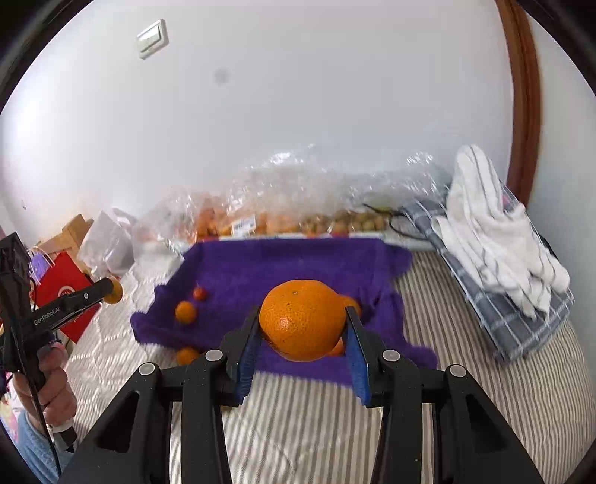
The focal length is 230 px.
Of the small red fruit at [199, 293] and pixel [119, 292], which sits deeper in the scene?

the small red fruit at [199, 293]

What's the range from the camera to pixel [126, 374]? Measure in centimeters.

22.9 cm

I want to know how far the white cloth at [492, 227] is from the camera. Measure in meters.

0.220 m

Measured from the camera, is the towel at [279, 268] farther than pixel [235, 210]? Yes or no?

no

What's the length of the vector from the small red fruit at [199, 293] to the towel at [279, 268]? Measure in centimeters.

13.4 cm

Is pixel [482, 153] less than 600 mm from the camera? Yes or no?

yes

